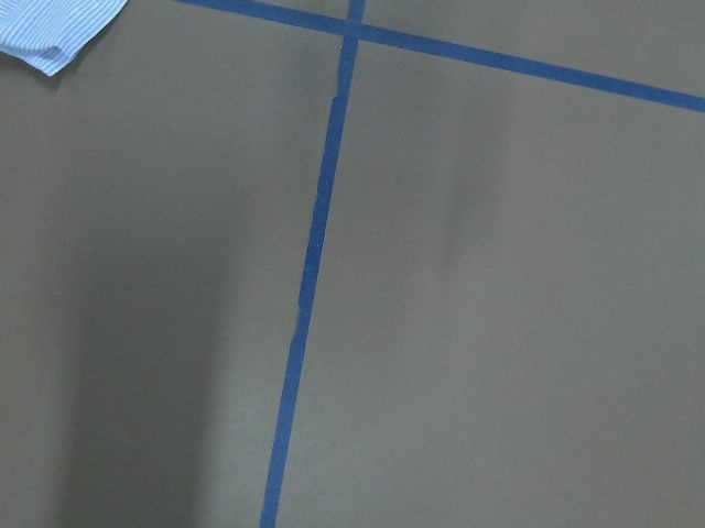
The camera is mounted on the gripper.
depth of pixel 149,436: 33 centimetres
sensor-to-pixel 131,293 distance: 32 centimetres
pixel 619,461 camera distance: 36 centimetres
